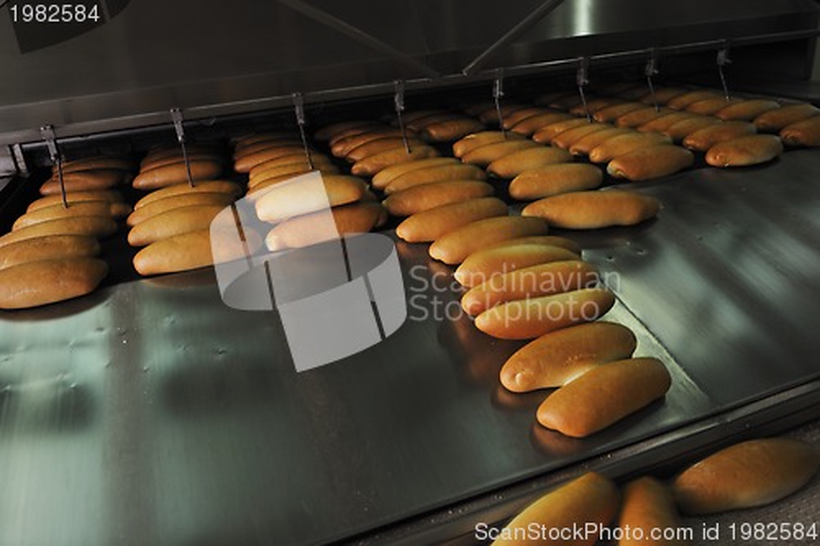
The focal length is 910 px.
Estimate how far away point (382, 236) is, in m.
1.852
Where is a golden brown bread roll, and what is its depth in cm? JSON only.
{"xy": [566, 354], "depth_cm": 136.8}
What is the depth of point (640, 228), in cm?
183.7
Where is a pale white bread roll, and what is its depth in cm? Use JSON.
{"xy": [594, 209], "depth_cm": 181.2}
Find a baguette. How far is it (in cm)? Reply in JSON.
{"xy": [545, 313], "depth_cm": 145.5}
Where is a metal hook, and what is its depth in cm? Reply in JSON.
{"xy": [54, 158], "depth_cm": 196.0}
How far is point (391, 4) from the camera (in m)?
2.321
